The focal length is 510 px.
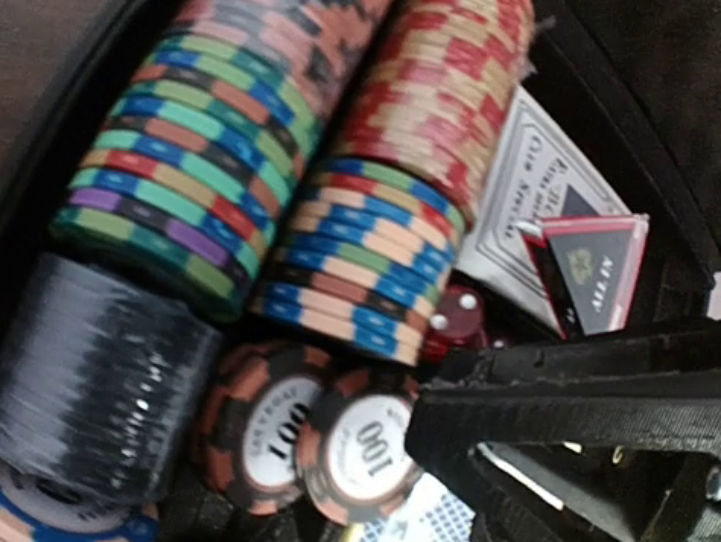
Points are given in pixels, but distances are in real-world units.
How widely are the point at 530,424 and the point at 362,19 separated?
87mm

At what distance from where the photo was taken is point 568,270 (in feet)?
0.502

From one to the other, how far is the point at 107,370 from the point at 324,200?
0.176ft

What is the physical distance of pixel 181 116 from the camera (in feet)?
0.252

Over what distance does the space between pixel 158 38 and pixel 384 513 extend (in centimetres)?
11.8

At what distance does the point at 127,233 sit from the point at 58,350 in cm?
2.1

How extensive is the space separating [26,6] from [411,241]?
106 millimetres

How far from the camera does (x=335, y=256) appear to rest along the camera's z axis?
0.323 feet

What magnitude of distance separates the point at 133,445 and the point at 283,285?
42 millimetres

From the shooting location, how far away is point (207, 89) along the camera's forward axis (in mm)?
78

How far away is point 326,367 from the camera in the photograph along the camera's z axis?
4.46 inches

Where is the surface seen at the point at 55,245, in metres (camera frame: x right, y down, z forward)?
(-0.055, -0.005, 0.082)

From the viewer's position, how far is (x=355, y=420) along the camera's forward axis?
0.114 metres

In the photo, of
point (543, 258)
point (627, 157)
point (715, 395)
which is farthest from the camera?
point (627, 157)

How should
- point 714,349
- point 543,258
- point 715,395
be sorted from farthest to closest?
point 543,258, point 714,349, point 715,395

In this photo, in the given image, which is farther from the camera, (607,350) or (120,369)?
(607,350)

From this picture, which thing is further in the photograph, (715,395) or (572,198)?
(572,198)

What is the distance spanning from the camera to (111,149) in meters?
0.076

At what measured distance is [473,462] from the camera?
0.097 m

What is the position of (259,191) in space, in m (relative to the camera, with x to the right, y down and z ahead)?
(-0.017, -0.013, 0.085)

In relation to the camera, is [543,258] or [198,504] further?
[543,258]

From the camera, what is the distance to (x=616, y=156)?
0.171 m

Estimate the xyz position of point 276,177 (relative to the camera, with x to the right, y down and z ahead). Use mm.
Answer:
(-15, -16, 88)
